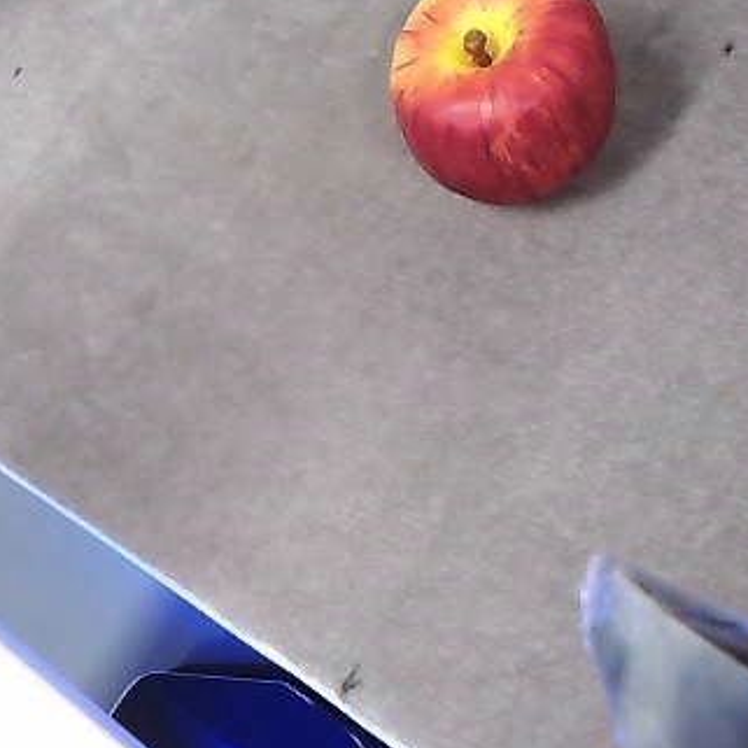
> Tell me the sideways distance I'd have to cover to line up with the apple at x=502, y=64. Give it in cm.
8 centimeters right
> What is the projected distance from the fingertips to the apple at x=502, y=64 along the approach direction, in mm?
219 millimeters
